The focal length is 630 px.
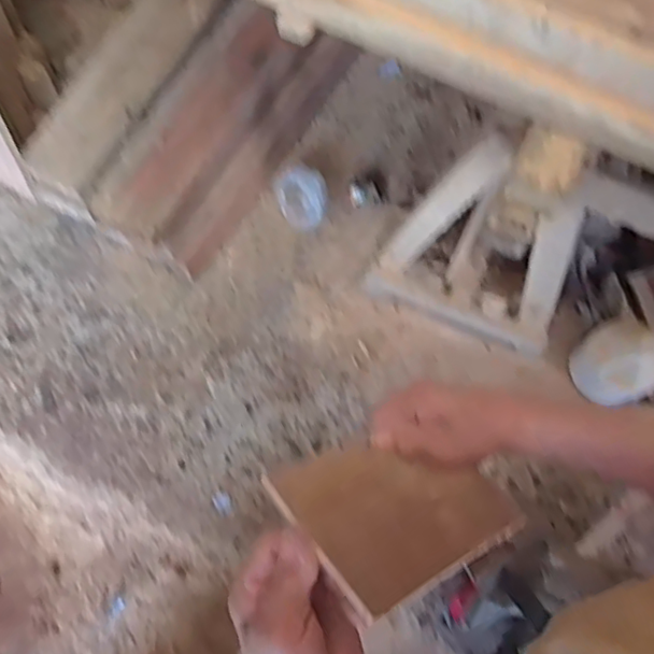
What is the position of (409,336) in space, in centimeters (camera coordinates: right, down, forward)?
(19.7, 2.2, 150.6)

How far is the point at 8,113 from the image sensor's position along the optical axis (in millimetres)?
1506

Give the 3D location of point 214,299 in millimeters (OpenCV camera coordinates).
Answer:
(-274, -67, 1532)

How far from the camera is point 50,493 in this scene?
146.2 centimetres

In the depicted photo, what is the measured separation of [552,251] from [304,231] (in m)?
0.684

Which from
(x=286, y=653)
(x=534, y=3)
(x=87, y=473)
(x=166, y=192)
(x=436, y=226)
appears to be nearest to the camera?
(x=286, y=653)

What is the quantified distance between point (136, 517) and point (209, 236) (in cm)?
67.9

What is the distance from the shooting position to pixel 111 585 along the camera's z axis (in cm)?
142.6

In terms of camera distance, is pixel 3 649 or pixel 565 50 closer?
pixel 565 50

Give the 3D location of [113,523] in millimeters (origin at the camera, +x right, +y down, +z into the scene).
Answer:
(-487, 448, 1434)

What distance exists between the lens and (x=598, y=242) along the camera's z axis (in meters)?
1.419

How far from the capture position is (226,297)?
1.535 m

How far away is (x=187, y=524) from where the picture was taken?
1376 millimetres

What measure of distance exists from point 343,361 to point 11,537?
89.0cm

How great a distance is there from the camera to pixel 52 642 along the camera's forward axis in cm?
142.0

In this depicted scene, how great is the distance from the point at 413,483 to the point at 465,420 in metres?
0.068

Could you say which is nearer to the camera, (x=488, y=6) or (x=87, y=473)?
(x=488, y=6)

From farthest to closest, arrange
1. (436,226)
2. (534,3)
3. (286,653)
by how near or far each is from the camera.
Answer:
(436,226) → (534,3) → (286,653)

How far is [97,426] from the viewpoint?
142.6 cm

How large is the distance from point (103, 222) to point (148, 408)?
0.429 meters

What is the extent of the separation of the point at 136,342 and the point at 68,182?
396 millimetres

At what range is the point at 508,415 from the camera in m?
0.495

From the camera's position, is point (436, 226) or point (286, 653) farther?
point (436, 226)
